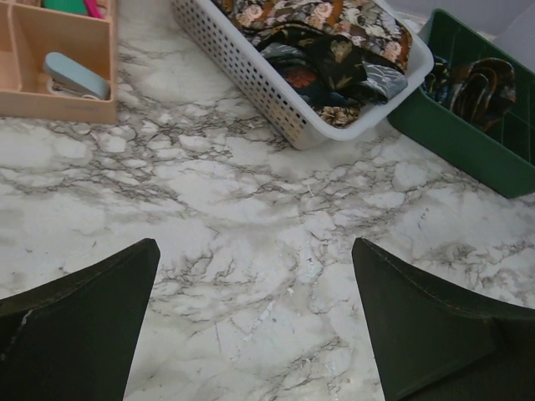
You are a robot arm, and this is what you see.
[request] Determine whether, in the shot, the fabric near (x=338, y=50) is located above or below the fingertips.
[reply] Above.
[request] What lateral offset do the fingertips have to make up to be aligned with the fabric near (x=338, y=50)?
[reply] Right: 0.079 meters.
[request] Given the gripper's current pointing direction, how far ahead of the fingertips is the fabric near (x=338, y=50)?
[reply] 0.260 meters.
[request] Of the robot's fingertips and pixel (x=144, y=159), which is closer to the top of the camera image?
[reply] Pixel (x=144, y=159).
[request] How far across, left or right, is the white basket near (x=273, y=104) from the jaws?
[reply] Right: 0.011 meters.
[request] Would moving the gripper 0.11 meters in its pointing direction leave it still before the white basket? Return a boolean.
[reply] True
